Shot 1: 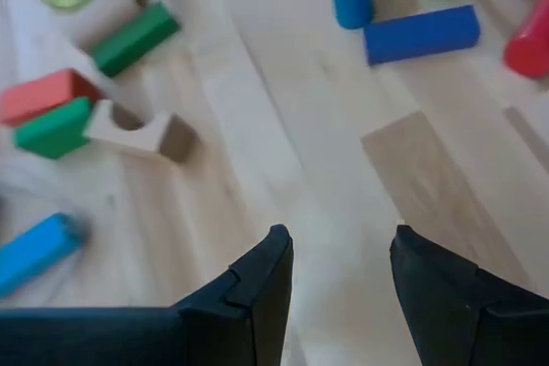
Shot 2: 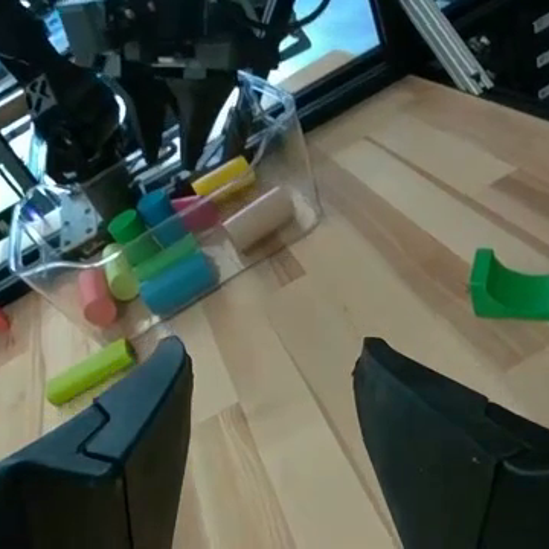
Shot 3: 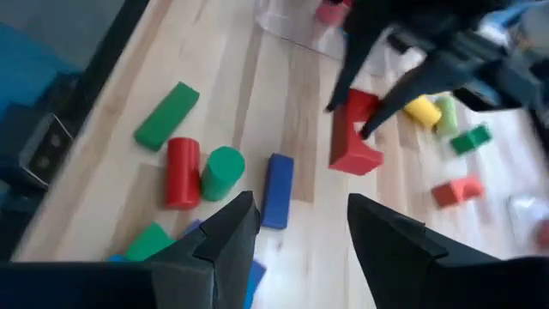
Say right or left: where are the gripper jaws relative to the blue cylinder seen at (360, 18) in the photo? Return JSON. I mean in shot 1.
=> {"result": "left"}
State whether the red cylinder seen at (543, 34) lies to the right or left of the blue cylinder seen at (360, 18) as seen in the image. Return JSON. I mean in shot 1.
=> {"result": "right"}
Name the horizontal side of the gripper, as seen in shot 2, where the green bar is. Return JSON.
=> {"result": "left"}
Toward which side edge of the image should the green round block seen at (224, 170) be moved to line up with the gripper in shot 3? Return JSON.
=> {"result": "right"}
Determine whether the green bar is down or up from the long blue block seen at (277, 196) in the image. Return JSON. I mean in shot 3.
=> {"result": "up"}
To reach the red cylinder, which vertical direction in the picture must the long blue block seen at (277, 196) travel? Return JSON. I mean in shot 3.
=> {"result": "up"}
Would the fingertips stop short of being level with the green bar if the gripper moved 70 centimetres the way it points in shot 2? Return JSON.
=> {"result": false}
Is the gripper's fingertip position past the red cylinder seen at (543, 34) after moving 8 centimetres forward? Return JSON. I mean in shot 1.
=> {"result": false}
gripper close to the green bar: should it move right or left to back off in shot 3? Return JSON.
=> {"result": "right"}
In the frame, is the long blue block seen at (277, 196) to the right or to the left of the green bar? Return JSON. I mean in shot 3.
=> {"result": "right"}
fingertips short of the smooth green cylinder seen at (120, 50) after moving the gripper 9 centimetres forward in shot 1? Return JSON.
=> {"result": true}
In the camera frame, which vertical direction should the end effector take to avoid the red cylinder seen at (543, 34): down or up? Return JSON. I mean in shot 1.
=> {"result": "down"}
